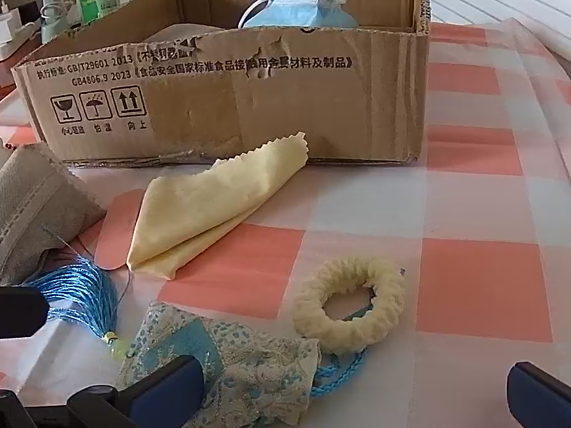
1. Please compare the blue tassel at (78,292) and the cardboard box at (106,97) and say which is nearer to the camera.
the blue tassel
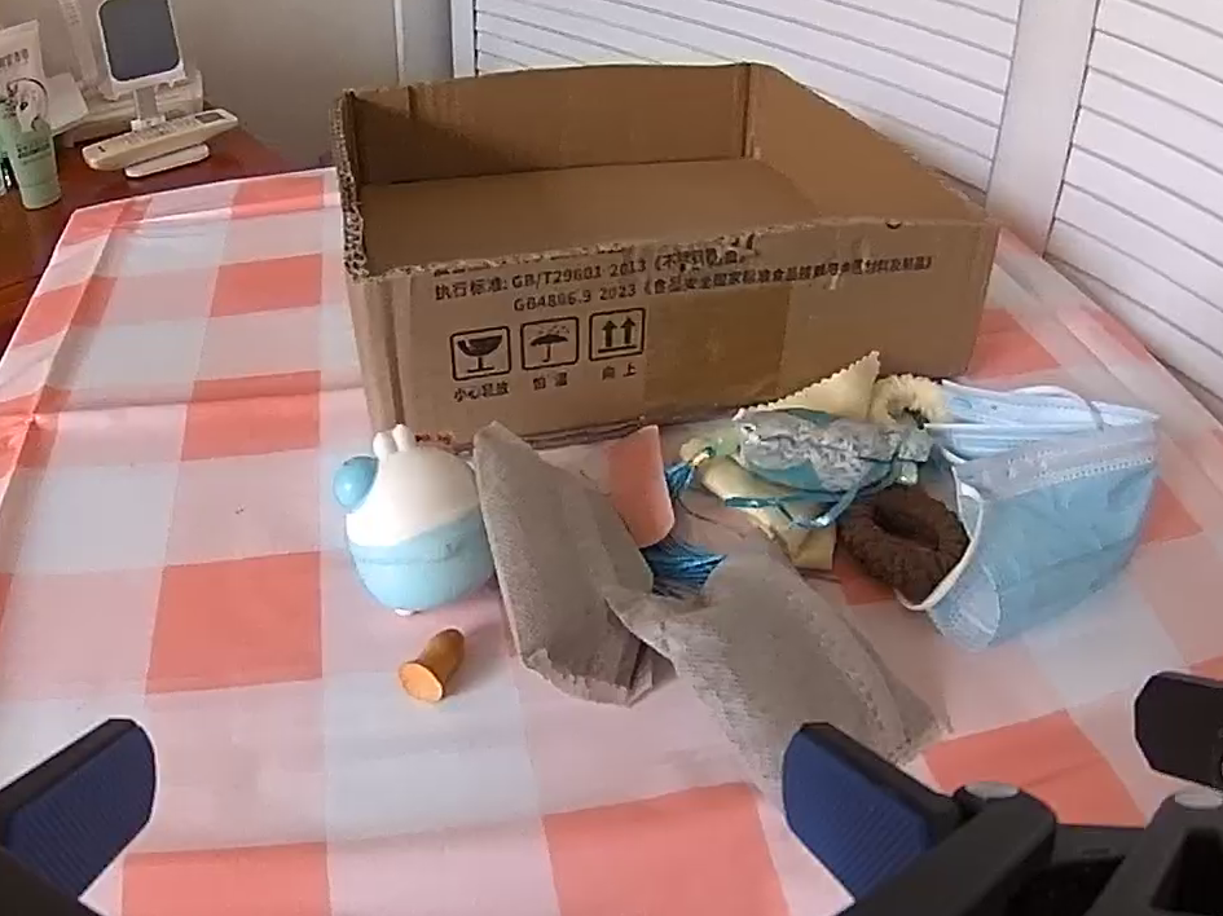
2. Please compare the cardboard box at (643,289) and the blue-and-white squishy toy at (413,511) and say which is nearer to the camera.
the blue-and-white squishy toy
